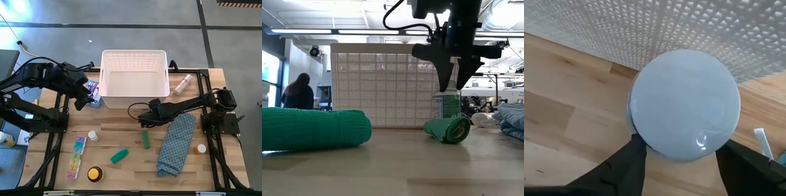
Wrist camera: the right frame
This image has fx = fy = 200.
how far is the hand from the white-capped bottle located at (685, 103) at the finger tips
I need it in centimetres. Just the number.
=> 2.7
